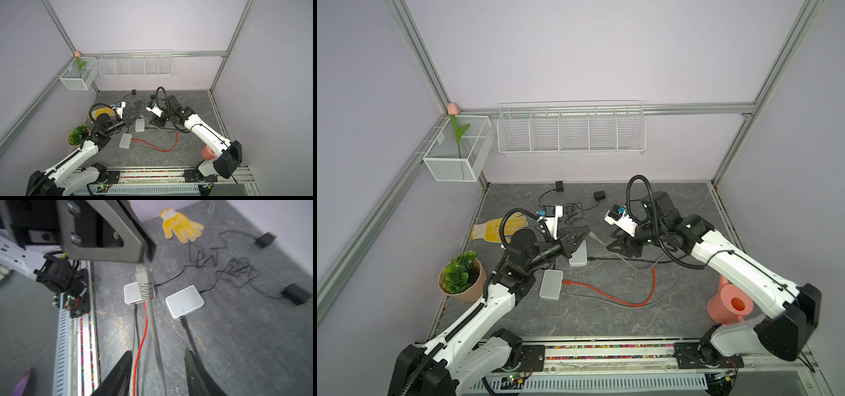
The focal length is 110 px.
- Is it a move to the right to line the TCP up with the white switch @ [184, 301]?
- yes
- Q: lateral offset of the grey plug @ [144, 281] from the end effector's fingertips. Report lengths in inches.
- left: 0.4 in
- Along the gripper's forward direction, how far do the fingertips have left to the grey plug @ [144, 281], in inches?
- about 0.8 in
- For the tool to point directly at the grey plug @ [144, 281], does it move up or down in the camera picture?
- up
